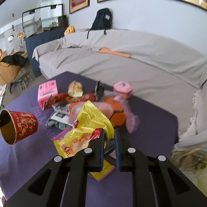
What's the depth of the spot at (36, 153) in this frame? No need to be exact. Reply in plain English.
Roughly 17 centimetres from the viewpoint.
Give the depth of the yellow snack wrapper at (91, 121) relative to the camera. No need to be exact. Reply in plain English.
I'd estimate 13 centimetres.
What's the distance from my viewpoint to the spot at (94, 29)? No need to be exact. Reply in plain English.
Maybe 106 centimetres.
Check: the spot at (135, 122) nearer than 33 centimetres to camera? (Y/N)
Y
